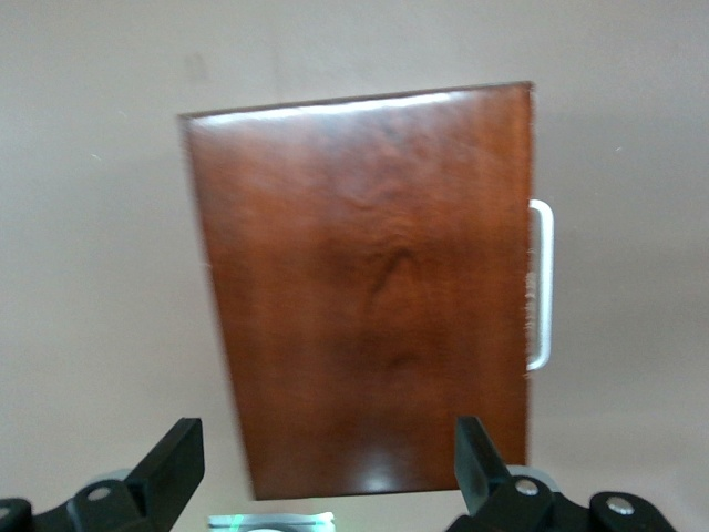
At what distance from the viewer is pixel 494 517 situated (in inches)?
3.78

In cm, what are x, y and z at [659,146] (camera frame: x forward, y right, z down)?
(50.5, 35.8, -14.7)

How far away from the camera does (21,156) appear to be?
0.53 m

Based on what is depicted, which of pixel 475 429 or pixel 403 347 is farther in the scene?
pixel 403 347

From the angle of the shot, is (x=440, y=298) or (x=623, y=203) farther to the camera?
(x=623, y=203)

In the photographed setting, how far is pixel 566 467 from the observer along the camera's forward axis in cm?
62.4

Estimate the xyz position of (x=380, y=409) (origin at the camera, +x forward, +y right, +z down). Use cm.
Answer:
(37.1, 1.9, 12.0)

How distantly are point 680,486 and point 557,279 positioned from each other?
381 mm

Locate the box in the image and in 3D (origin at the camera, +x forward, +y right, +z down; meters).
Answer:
(366, 288), at (0.342, 0.006, 0.014)

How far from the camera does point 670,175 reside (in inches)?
20.20

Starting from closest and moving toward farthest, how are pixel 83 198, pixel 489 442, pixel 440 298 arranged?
pixel 489 442 → pixel 440 298 → pixel 83 198

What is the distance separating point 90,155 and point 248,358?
14.22 inches

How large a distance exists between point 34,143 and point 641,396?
0.86 metres

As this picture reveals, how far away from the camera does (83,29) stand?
19.24 inches

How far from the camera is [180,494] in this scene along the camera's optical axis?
0.13 metres

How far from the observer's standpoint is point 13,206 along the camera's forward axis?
54.4 centimetres

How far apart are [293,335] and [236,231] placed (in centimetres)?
9.6

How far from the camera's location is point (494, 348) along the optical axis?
0.35m
